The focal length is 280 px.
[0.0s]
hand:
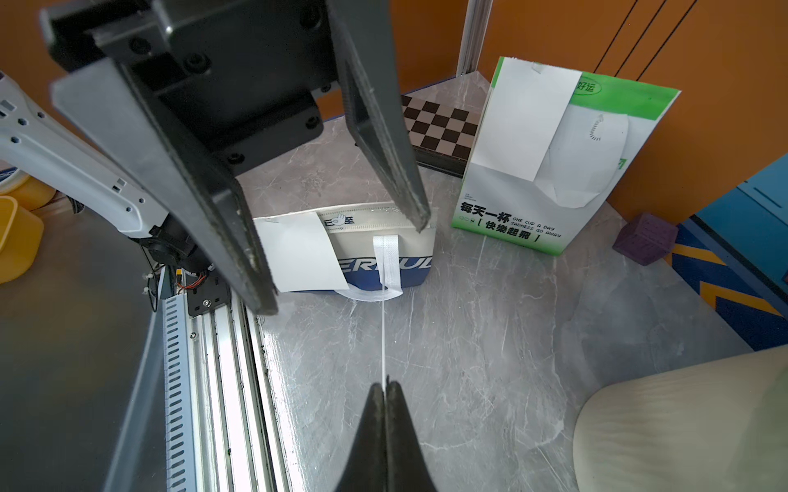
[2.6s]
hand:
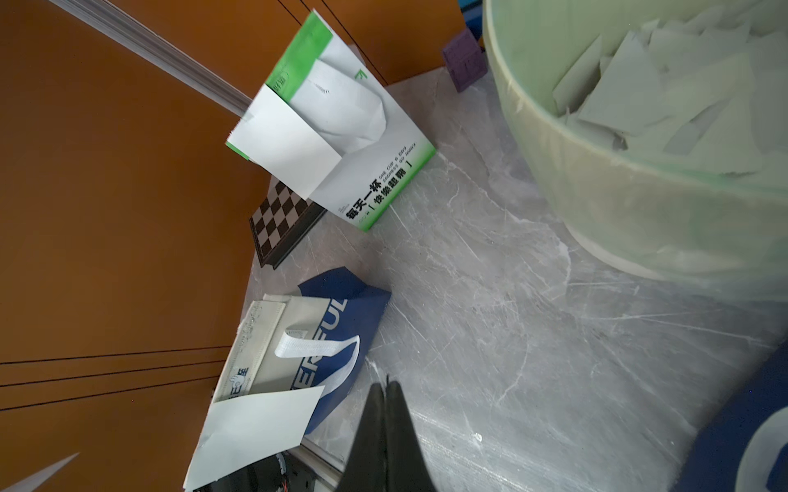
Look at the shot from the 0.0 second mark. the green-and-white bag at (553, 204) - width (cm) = 20
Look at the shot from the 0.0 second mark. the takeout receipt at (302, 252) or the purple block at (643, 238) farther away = purple block
